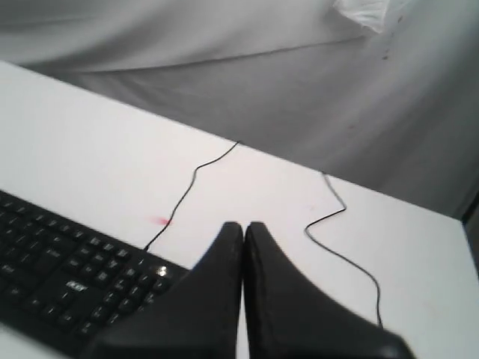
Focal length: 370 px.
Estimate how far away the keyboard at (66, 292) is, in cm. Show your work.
Physical size ≈ 14.2 cm
Endpoints: (45, 343), (94, 230)
Apparent size = √((94 − 45)² + (343 − 230)²) = 123 px
Distance from the camera = focal length × physical size / apparent size = 370 × 14.2 / 123 = 42.7 cm
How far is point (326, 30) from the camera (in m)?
1.098
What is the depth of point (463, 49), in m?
1.056
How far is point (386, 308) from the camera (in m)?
0.487
